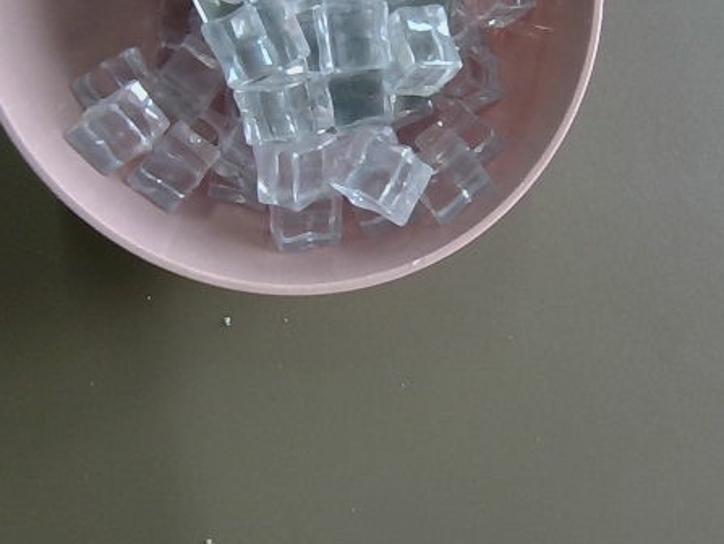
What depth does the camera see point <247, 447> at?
About 35 centimeters.

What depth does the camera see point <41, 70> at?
About 26 centimeters.

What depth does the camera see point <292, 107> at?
About 25 centimeters.

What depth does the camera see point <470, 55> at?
About 29 centimeters.

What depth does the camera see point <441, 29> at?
About 24 centimeters.

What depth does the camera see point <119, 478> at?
About 34 centimeters.

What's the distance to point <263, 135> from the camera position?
About 25 centimeters.

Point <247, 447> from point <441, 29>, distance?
About 20 centimeters.

